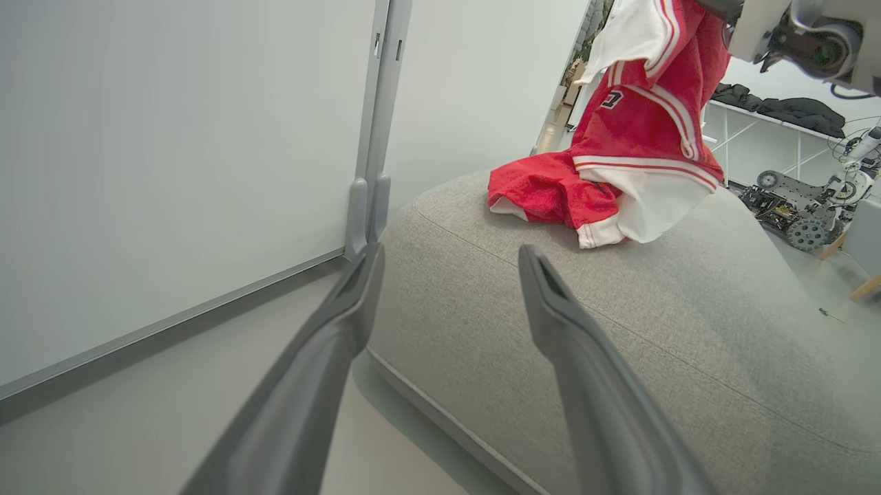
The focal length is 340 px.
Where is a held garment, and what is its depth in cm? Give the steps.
Location: (654, 102)
Opposite edges: (589, 101), (712, 193)
Apparent span = sqrt((712 - 589)^2 + (193 - 101)^2) = 154 px
Real span: about 16.5 cm
Distance from the camera = focal length * real span / apparent span = 340 * 16.5 / 154 = 36.4 cm
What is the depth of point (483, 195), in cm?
43.4
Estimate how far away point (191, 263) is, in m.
0.472
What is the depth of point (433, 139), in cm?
81.6
